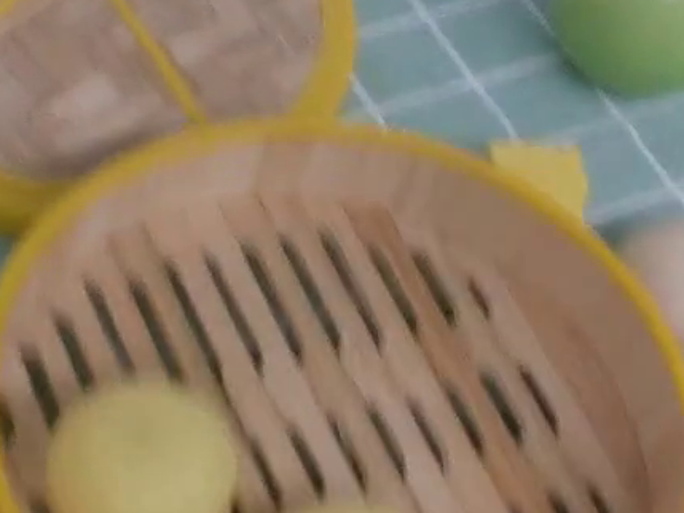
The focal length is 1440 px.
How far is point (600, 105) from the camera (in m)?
0.59
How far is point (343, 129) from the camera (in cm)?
47.8
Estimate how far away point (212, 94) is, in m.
0.53
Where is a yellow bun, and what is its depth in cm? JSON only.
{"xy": [141, 456], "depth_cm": 40.3}
